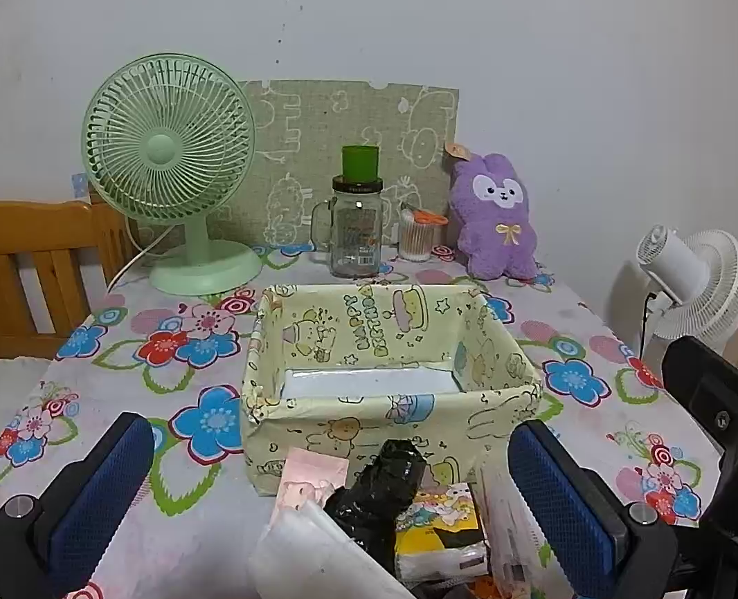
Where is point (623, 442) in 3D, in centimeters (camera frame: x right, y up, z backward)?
(24.9, -13.7, -34.3)

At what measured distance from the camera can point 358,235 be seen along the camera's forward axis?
60.7 cm

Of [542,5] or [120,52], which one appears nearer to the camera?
[120,52]

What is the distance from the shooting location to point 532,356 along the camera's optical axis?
0.471m

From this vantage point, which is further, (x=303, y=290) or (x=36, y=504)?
(x=303, y=290)

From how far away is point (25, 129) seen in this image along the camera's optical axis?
21.51 inches

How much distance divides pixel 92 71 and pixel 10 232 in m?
0.352

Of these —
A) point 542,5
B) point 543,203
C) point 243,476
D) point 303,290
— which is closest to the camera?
point 243,476

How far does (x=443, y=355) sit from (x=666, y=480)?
262 mm

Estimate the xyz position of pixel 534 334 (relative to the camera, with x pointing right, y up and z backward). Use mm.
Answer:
(213, -45, -516)

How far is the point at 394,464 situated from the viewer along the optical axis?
0.787 feet

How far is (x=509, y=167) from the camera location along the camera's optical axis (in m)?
0.697

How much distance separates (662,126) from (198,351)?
999mm

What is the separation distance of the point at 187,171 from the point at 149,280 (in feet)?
0.739

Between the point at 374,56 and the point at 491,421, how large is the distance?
23.33 inches

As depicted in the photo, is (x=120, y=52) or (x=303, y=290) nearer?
(x=303, y=290)

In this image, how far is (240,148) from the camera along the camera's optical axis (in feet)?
1.545

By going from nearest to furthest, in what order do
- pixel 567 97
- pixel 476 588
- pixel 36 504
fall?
1. pixel 36 504
2. pixel 476 588
3. pixel 567 97

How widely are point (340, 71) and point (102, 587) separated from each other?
721 mm

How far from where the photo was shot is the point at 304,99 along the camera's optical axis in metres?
0.636

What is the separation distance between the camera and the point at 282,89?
24.49 inches

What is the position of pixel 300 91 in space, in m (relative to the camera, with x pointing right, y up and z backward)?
(-0.106, 0.338, -0.629)

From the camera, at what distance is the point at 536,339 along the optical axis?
0.506 m
